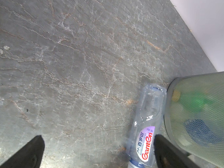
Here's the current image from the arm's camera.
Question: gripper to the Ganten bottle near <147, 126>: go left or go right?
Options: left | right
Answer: right

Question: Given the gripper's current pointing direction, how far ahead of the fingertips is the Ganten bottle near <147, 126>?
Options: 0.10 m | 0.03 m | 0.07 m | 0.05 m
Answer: 0.10 m

